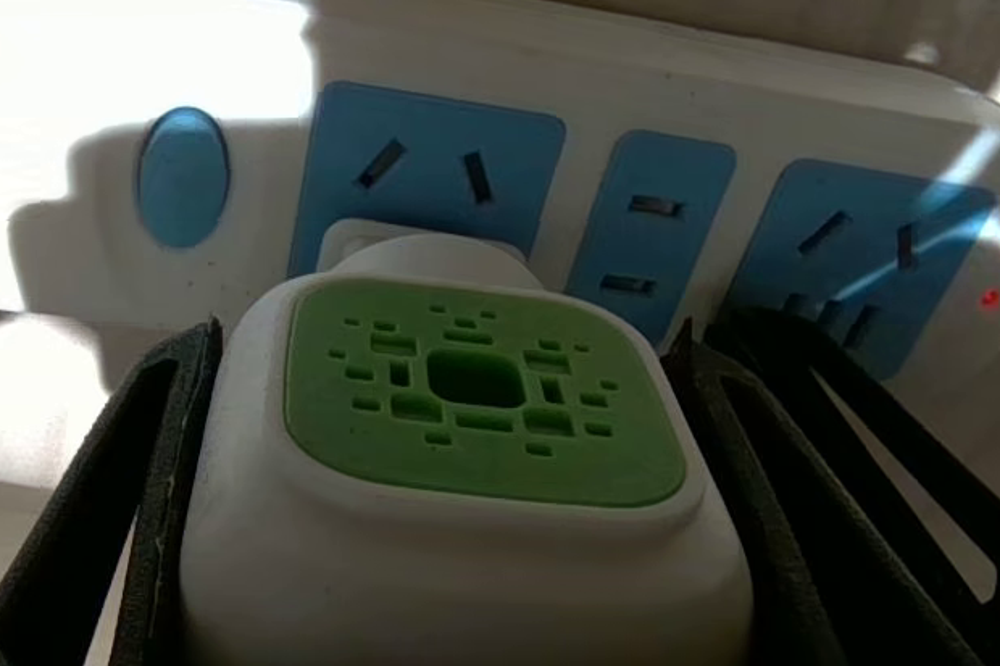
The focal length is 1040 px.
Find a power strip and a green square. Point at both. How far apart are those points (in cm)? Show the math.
Power strip: pixel (195, 95), depth ~ 14.3 cm
Green square: pixel (468, 391), depth ~ 9.2 cm
Difference in the image plane ~ 5.2 cm
Depth difference = 14.3 - 9.2 = 5.1 cm
Total distance = sqrt(difference in the image plane**2 + depth difference**2) = sqrt(5.2**2 + 5.1**2) = 7.3 cm
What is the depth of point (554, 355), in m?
0.093
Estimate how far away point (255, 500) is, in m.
0.079
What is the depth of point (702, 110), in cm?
14.4
